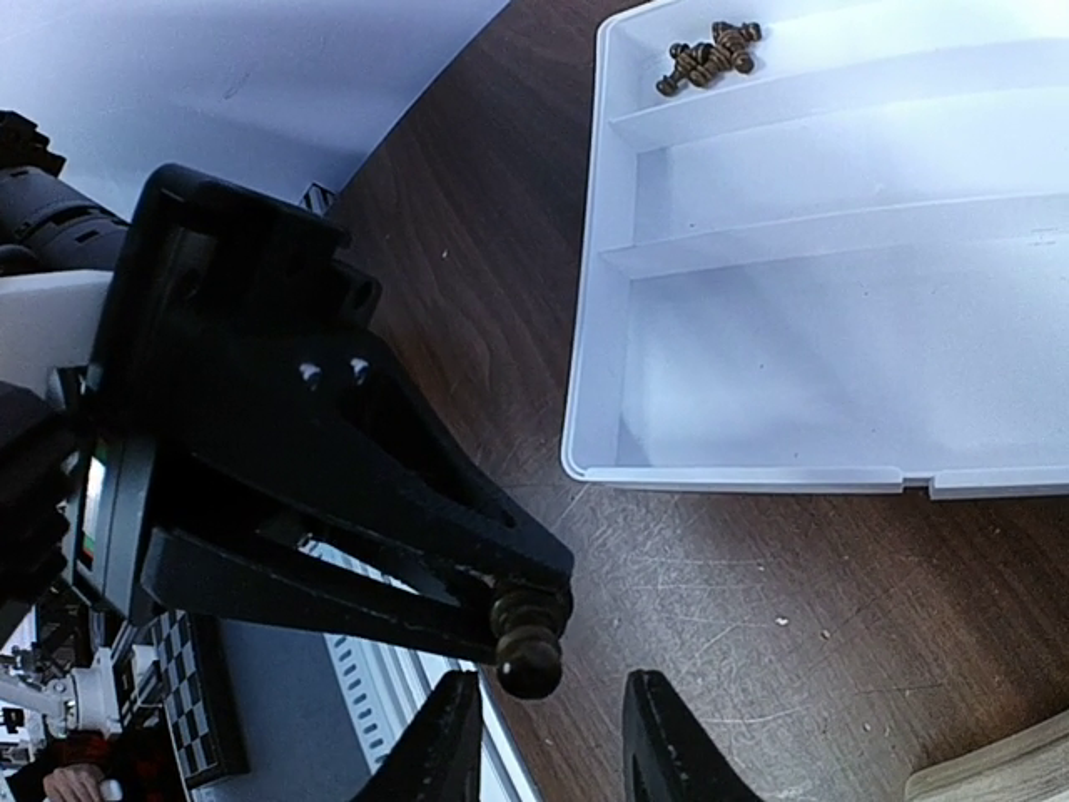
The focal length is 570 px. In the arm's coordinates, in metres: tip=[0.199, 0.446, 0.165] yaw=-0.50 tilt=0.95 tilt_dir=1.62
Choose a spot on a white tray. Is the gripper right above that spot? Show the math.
White tray: pixel (825, 288)
Spot straight below the gripper: (552, 699)
Gap right in the image ≈ 0.046 m
Gap up in the image ≈ 0.137 m
Image right, in the arm's axes = (cos(yaw), sin(yaw)) = (cos(-0.50), sin(-0.50)) = (0.878, -0.479)
Image up, in the arm's axes = (-sin(yaw), cos(yaw)) = (0.479, 0.878)
Move = gap right × image right + gap up × image up = 0.046 × (0.878, -0.479) + 0.137 × (0.479, 0.878) = (0.106, 0.098) m
Target = tip + move = (0.199, 0.446) + (0.106, 0.098) = (0.305, 0.544) m
Distance to move = √(0.106² + 0.098²) = 0.144 m
Lined up (within 0.02 m)? 0.144 ≥ 0.02, so no
